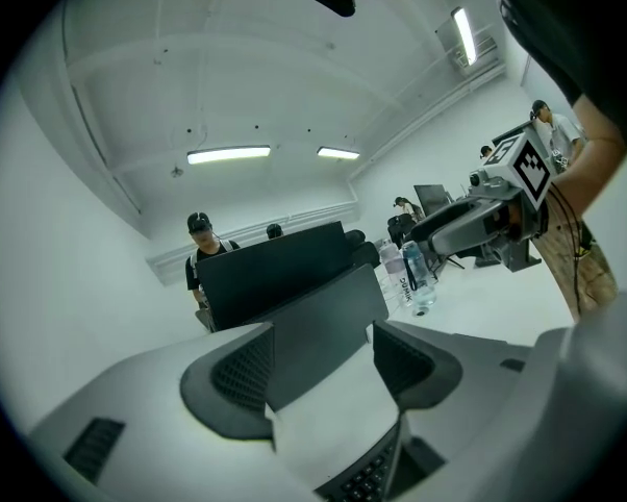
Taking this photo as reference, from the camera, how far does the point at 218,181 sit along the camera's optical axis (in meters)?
2.917

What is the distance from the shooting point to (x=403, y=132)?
8.404 feet

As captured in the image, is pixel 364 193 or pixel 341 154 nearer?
pixel 341 154

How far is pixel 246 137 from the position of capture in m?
2.254

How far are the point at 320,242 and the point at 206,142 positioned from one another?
2777 mm

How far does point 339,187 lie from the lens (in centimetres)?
446.1

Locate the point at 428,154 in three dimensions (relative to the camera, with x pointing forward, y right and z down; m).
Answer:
(2.570, 2.492, -2.094)

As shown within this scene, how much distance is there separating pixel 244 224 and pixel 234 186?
0.887m

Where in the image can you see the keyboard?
[366, 486]

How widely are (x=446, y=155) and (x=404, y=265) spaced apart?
3559 mm

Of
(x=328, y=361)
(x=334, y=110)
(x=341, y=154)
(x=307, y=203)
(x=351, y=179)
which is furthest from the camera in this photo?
(x=351, y=179)

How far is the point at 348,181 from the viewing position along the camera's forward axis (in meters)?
4.565

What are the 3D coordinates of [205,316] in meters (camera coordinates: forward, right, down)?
(1.689, -1.360, 0.826)

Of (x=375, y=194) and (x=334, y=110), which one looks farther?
(x=375, y=194)

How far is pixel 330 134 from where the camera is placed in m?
2.944

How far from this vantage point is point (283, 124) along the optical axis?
7.534ft

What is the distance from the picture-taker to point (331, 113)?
93.04 inches

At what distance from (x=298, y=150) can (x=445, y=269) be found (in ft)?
11.447
